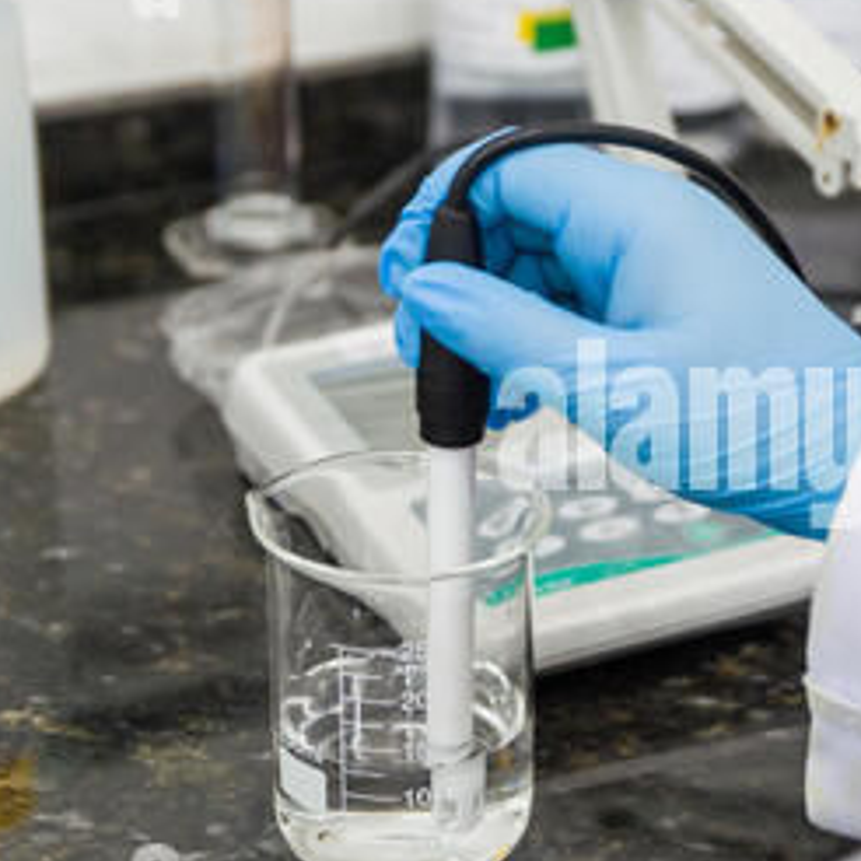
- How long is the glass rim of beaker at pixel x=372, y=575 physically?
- 7.7 cm
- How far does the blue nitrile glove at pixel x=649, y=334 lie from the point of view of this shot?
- 87.2 cm
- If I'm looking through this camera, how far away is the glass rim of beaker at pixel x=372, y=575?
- 83.2 cm
